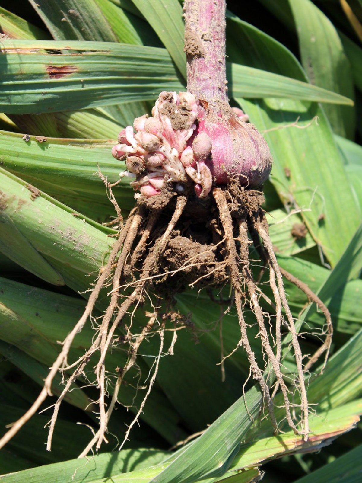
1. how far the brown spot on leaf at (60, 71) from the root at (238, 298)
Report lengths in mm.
137 mm
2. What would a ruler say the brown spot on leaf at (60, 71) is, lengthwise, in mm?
15 mm
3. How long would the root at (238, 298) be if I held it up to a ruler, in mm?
113 mm
